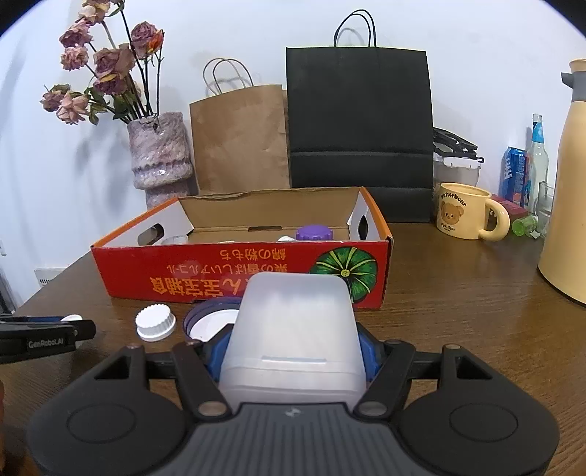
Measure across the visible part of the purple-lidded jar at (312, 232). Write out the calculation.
Physical size ≈ 5.3 cm
Opposite edges: (296, 232), (333, 232)
Size in pixels = 333 − 296 = 37 px
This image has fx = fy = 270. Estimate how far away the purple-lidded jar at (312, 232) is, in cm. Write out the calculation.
Depth = focal length × physical size / size in pixels = 270 × 5.3 / 37 = 38.7 cm
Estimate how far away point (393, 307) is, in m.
0.248
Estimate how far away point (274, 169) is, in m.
0.488
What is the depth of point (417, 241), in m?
0.383
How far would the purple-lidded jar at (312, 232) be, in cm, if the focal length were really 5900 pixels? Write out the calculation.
Depth = focal length × physical size / size in pixels = 5900 × 5.3 / 37 = 845.1 cm
